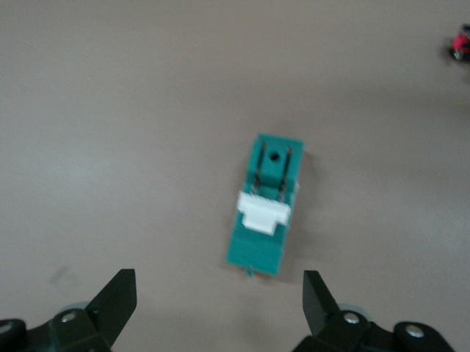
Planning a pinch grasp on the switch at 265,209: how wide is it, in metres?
0.041 m

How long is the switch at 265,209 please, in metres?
0.123 m

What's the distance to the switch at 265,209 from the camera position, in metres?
0.213 m

